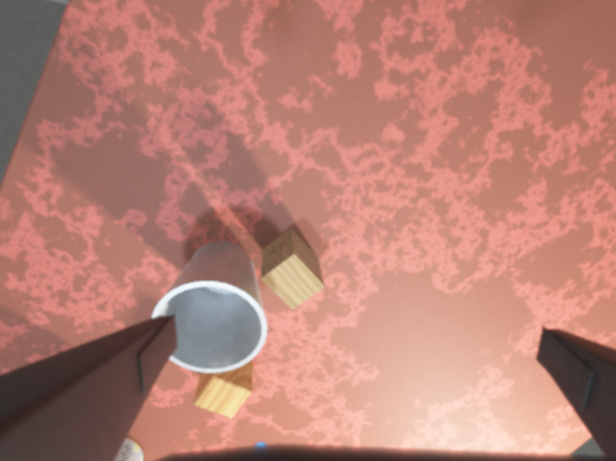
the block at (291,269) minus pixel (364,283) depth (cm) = -6.4
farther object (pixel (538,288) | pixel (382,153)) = pixel (538,288)
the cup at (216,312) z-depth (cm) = 31.7
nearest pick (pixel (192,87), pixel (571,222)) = pixel (192,87)
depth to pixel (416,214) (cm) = 32.6
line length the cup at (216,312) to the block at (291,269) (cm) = 7.9
